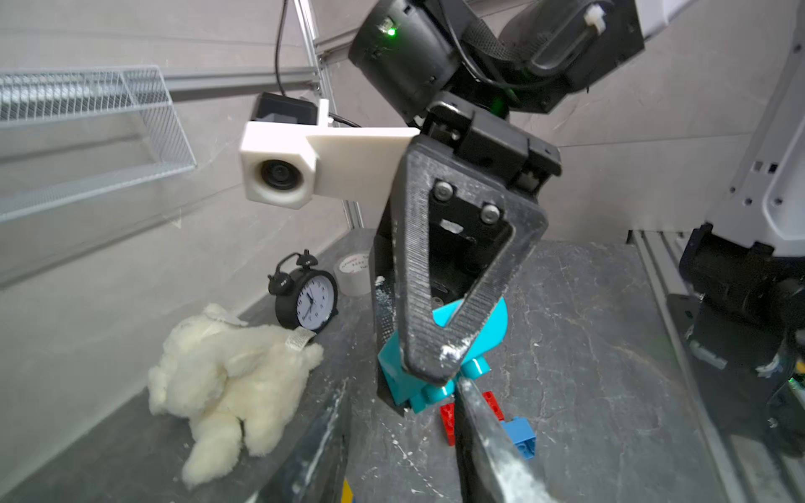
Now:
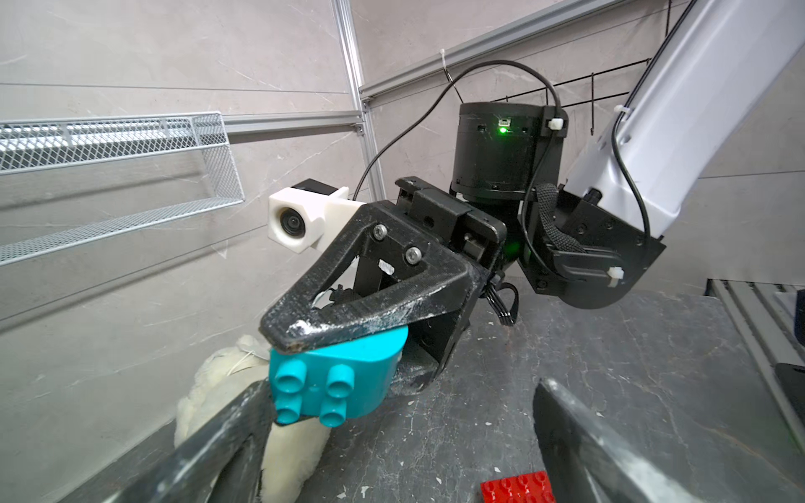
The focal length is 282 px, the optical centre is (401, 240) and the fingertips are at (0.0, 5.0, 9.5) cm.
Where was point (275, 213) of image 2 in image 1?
[253, 168]
